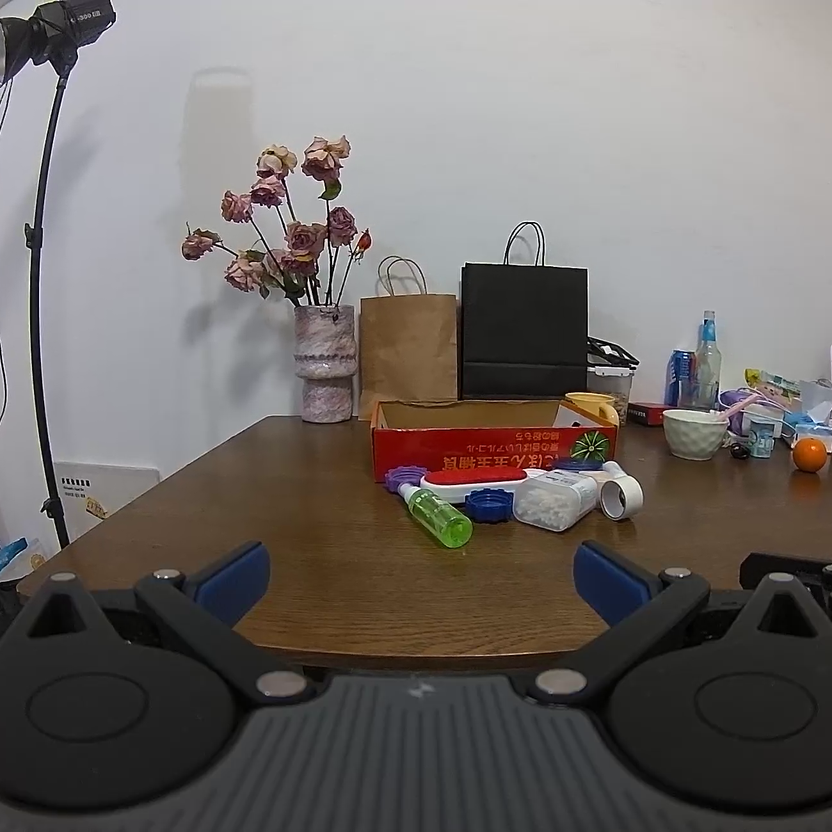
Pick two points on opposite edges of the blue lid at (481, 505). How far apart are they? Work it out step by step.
True size ≈ 5.0 cm
Edges: (464, 505), (512, 505)
Size in pixels = 512 - 464 = 48 px
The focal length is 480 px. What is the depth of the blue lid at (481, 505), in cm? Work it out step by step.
Distance = focal length * true size / size in pixels = 480 * 5.0 / 48 = 50.0 cm
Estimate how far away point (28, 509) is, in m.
1.185
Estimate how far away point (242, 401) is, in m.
1.089
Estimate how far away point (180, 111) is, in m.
0.931
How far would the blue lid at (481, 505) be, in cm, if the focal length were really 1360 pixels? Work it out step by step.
Distance = focal length * true size / size in pixels = 1360 * 5.0 / 48 = 141.7 cm
